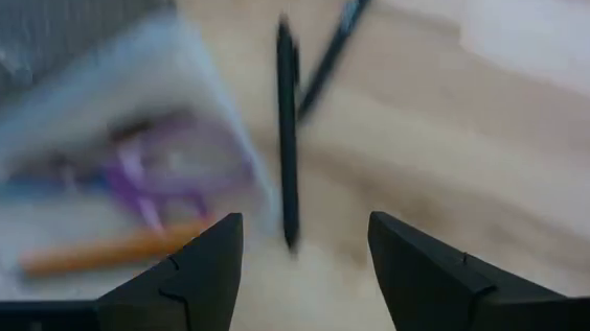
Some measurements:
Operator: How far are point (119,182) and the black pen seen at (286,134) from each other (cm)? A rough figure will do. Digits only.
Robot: 12
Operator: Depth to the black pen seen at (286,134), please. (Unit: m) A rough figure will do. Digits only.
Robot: 0.21
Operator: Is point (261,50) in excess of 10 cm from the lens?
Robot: Yes
